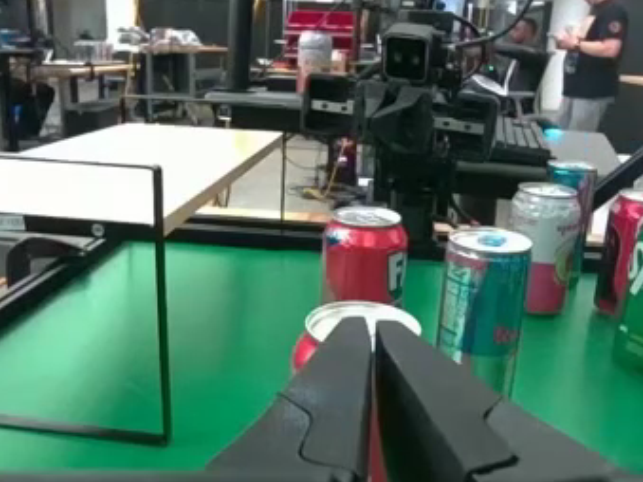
Prompt: If a scanner moves across this frame left to right, which of the blue-topped can @ (x=486, y=278) or the red canned beverage @ (x=363, y=232) gets scanned earlier? Answer in JSON.
Response: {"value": "the red canned beverage"}

Prompt: Putting the red canned beverage @ (x=363, y=232) into the spot the blue-topped can @ (x=486, y=278) currently occupies means moving it which way in the image, left or right? Answer in JSON.
Response: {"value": "right"}

